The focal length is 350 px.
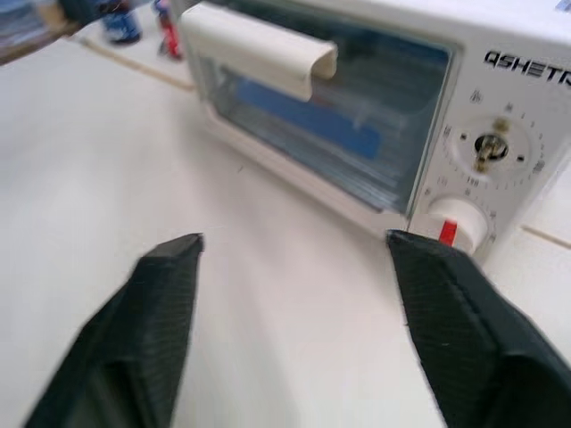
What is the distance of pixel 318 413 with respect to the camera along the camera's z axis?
214 mm

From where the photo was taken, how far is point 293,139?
1.078 feet

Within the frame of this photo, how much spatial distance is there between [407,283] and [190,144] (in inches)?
14.57

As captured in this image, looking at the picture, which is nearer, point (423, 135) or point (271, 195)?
point (423, 135)

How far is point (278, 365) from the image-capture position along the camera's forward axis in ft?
0.781

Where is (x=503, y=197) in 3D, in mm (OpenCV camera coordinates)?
(114, -7, 179)

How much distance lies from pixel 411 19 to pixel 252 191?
219 mm

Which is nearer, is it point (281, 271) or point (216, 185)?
point (281, 271)

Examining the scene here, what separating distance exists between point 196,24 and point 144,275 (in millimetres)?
224

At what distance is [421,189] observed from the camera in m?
0.217

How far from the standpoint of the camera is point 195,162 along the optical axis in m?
0.395

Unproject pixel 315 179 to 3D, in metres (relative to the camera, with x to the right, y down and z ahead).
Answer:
(0.030, -0.028, 0.309)

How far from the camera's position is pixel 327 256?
29.1 cm

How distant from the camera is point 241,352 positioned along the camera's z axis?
24.7 cm

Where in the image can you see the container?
(307, 114)

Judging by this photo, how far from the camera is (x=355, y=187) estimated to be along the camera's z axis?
286mm

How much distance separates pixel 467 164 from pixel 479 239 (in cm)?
4.4

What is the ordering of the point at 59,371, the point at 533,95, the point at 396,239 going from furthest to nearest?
1. the point at 533,95
2. the point at 396,239
3. the point at 59,371
